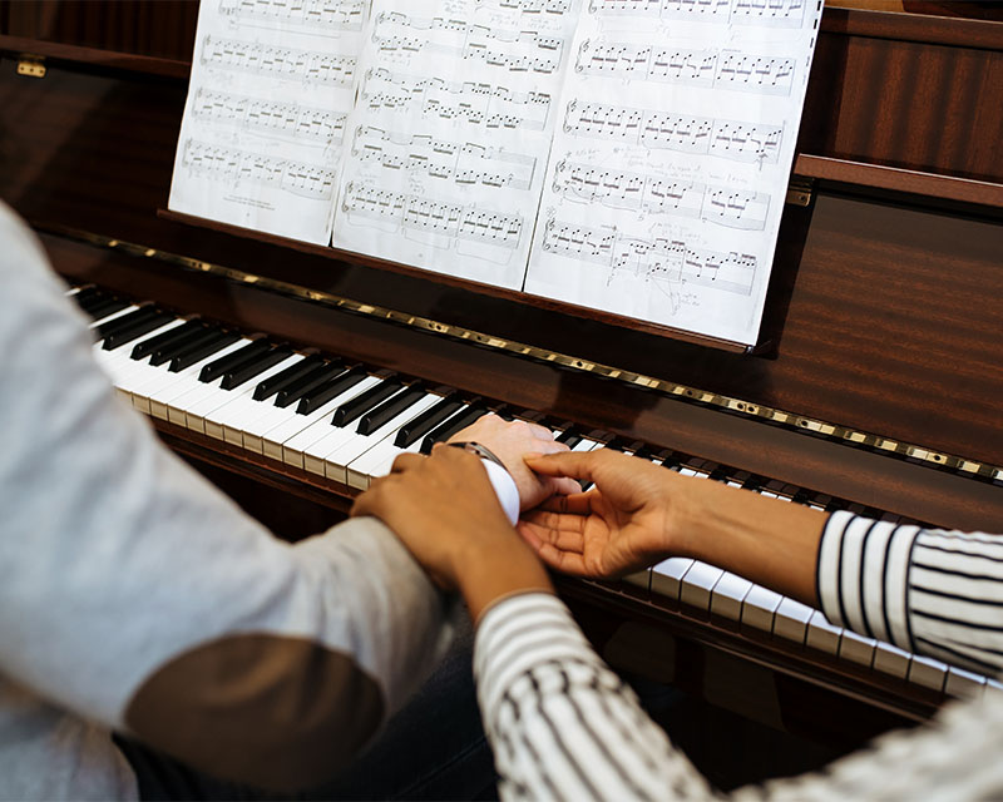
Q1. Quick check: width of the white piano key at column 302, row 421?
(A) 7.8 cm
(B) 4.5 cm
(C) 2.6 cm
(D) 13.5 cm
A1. C

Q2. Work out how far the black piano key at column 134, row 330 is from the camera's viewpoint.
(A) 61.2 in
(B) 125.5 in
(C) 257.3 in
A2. A

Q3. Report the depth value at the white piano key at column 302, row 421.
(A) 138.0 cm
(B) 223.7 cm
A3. A

